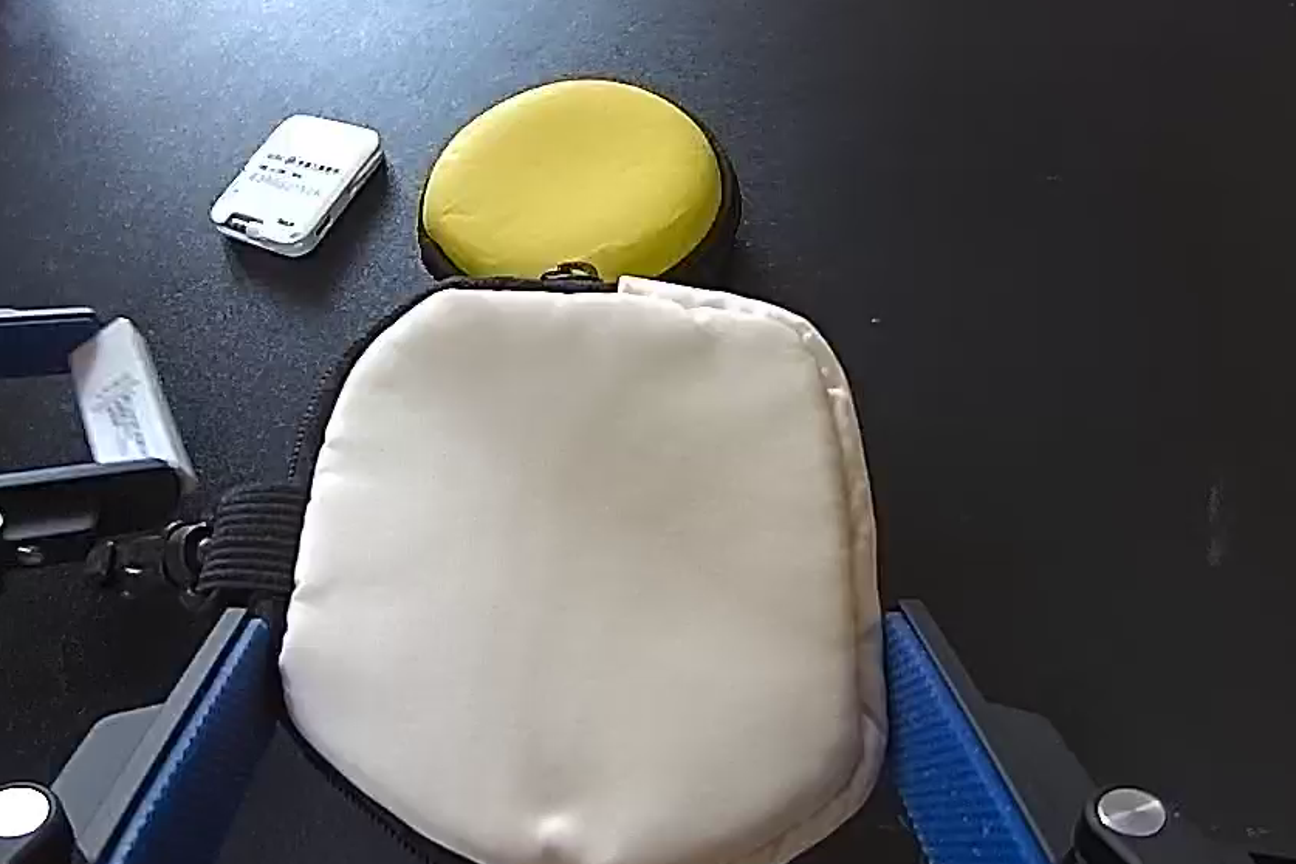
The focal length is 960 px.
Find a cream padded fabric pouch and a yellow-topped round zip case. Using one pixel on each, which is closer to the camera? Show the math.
Cream padded fabric pouch: pixel (579, 630), depth ≈ 10.9 cm
Yellow-topped round zip case: pixel (606, 175), depth ≈ 22.1 cm
Compare the depths: 10.9 < 22.1
Answer: cream padded fabric pouch
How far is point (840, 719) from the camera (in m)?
0.101
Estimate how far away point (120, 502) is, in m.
0.186
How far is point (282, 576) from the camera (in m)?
0.117
